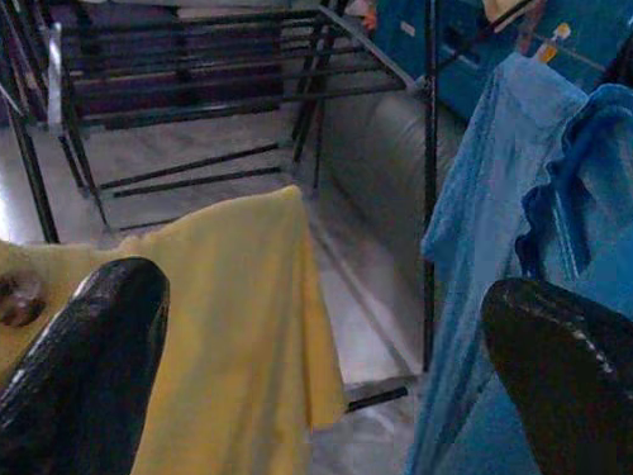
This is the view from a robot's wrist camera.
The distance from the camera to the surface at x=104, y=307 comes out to 7.6cm.
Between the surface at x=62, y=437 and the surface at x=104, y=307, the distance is 2.1cm.
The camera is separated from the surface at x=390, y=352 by 98.2cm.
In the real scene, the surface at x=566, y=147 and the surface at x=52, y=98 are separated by 62.4cm, point to point.
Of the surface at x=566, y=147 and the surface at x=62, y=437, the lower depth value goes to the surface at x=62, y=437.
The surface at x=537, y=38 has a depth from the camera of 67.2cm.
